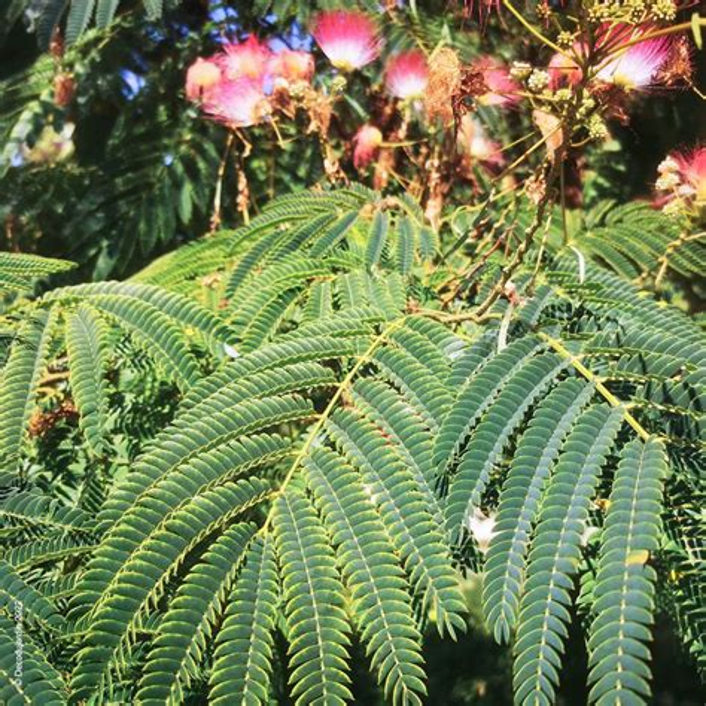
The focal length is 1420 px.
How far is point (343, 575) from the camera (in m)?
0.65
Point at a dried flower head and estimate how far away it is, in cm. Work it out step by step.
Position in the image: (443, 85)
Edges: (440, 118), (447, 48)
Apparent span = sqrt((447 - 440)^2 + (118 - 48)^2) = 70 px
True span: about 3.7 cm
Depth = focal length * true span / apparent span = 1420 * 3.7 / 70 = 75.1 cm
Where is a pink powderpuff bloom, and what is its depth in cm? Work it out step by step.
Position in the image: (633, 57)
Edges: (599, 67), (673, 46)
Apparent span = sqrt((673 - 599)^2 + (67 - 46)^2) = 77 px
True span: about 4.1 cm
Depth = focal length * true span / apparent span = 1420 * 4.1 / 77 = 75.6 cm
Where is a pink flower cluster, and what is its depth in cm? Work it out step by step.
Position in the image: (624, 60)
Edges: (548, 66), (687, 54)
Apparent span = sqrt((687 - 548)^2 + (66 - 54)^2) = 140 px
True span: about 7.4 cm
Depth = focal length * true span / apparent span = 1420 * 7.4 / 140 = 75.1 cm
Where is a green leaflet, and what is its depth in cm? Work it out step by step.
Position in the image: (525, 504)
Edges: (495, 638), (563, 382)
Apparent span = sqrt((563 - 495)^2 + (638 - 382)^2) = 265 px
True span: about 11.8 cm
Depth = focal length * true span / apparent span = 1420 * 11.8 / 265 = 63.2 cm
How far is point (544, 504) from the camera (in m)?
0.63
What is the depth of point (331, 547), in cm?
66.1
